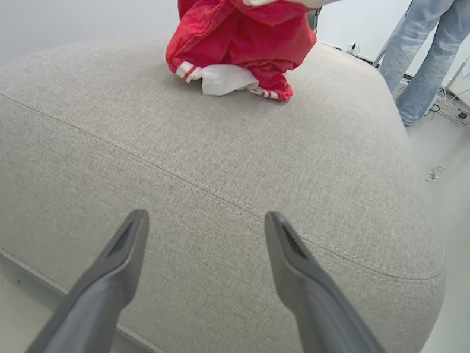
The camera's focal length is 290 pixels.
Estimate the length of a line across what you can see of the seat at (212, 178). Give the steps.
Real size ≈ 48.1 cm
Endpoints: (23, 58), (435, 320)
Size in the image = √((435 - 23)² + (320 - 58)²) = 488 px
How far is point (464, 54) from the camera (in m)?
2.34
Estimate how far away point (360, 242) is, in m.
0.23
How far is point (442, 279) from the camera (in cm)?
23.9
